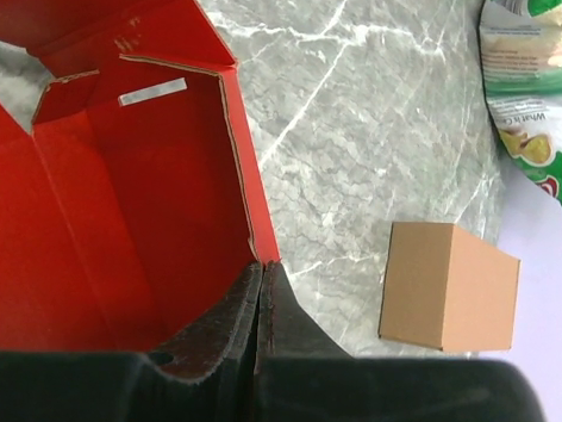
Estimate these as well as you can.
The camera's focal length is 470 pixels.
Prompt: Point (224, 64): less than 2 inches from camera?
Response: Nope.

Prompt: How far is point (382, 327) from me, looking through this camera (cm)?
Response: Around 36.5 centimetres.

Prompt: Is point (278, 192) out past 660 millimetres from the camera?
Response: Nope.

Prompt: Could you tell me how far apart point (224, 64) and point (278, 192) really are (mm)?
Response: Best guess: 140 millimetres.

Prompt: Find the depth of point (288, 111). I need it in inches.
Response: Estimated at 11.1 inches.

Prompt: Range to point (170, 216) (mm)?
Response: The camera is 173 millimetres from point (170, 216).

